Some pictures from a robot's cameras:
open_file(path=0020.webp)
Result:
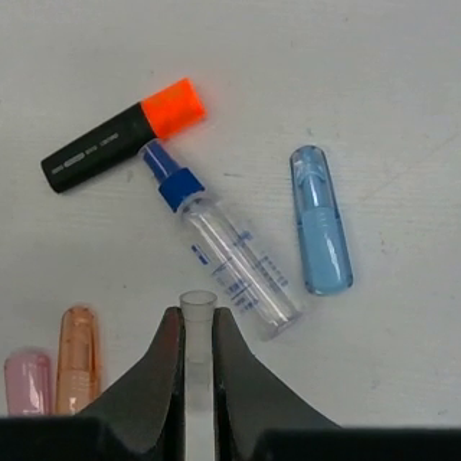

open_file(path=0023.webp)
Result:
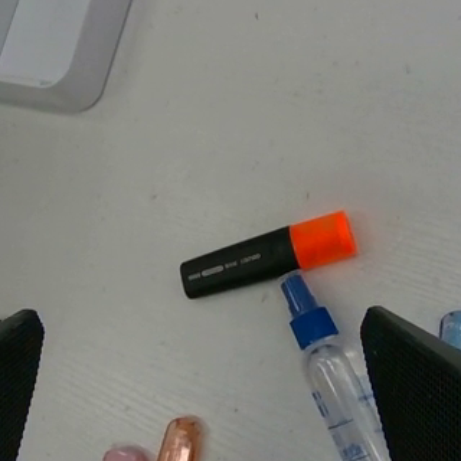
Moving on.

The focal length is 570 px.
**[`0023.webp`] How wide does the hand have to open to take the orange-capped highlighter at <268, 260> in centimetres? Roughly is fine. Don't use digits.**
three centimetres

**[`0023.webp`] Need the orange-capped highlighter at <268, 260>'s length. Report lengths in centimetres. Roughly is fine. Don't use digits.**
ten centimetres

